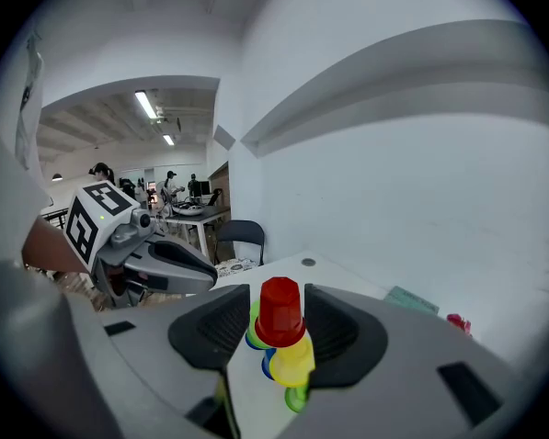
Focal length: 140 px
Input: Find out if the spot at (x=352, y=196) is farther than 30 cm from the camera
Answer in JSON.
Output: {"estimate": true}
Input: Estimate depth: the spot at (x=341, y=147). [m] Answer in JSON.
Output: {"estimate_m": 0.473}
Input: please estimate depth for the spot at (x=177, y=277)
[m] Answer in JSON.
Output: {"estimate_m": 0.121}
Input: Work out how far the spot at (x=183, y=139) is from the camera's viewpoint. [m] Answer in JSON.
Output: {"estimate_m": 3.993}
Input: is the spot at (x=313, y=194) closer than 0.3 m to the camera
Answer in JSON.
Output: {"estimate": false}
